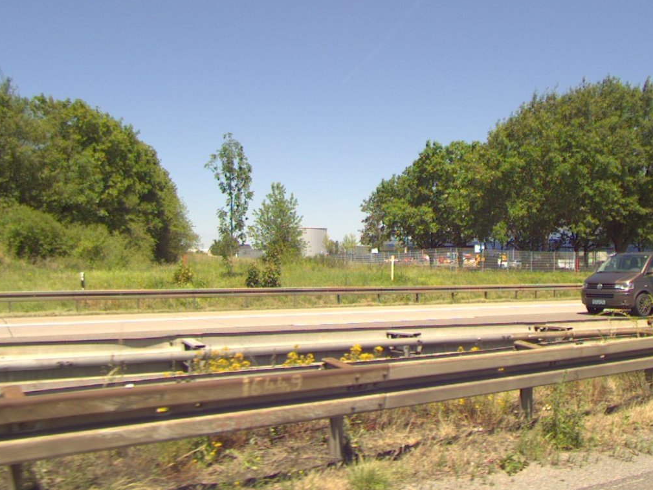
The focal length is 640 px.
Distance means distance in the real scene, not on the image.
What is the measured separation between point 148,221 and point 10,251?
33.3 meters

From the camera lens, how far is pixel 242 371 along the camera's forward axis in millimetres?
4165

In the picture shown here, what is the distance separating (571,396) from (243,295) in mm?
23194

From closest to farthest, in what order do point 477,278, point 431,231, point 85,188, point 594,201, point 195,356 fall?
point 195,356 < point 477,278 < point 85,188 < point 594,201 < point 431,231

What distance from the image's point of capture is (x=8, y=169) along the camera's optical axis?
40.0 metres

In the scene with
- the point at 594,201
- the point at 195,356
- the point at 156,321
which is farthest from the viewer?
the point at 594,201

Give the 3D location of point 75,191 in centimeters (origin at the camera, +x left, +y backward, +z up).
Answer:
(1634, -4183, 331)

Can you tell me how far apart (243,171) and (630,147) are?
39806mm

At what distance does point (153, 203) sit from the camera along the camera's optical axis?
6362cm

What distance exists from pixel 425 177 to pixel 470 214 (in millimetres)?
17403

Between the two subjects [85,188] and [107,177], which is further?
[107,177]

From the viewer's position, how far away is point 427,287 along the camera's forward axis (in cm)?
2784

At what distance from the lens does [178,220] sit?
77.1 meters

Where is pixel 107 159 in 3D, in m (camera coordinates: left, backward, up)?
(16.30, -47.88, 6.14)

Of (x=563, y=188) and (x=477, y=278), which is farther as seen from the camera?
(x=563, y=188)

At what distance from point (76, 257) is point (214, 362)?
32805mm

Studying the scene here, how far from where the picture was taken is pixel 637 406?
5.78 m

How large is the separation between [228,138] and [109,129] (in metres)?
19.5

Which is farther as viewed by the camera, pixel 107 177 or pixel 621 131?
pixel 621 131

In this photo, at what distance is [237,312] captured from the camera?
63.4ft

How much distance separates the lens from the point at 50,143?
3913cm

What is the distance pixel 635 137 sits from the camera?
180ft

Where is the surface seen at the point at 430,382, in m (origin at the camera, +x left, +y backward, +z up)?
(-0.73, -4.46, -0.93)
